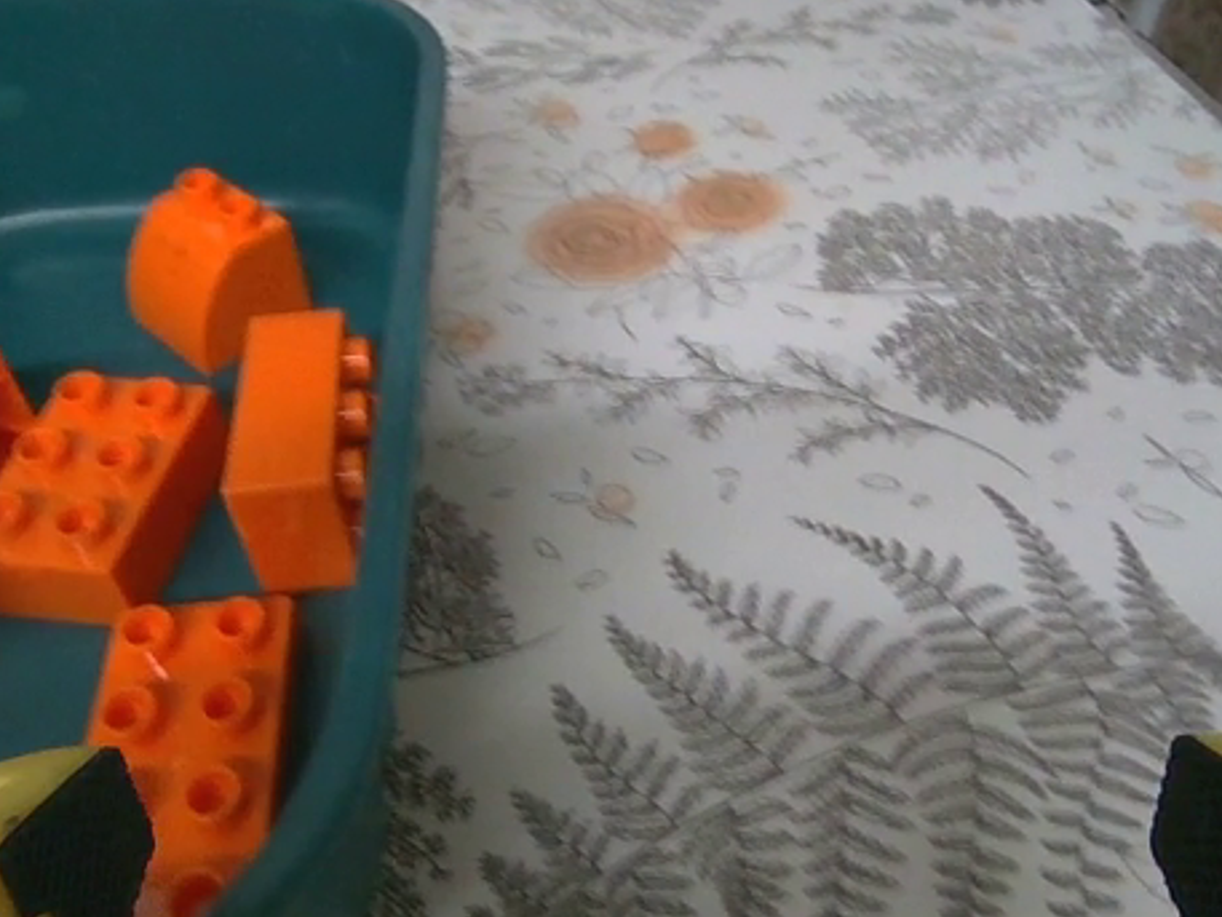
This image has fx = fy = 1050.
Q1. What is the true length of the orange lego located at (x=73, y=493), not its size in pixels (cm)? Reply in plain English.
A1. 5.0 cm or so.

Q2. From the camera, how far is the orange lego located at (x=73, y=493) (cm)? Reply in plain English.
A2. 19.7 cm from the camera.

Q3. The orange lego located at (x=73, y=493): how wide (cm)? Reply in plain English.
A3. I'd put it at 3.6 cm.

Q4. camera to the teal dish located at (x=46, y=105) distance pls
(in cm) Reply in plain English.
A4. I'd estimate 26.8 cm.

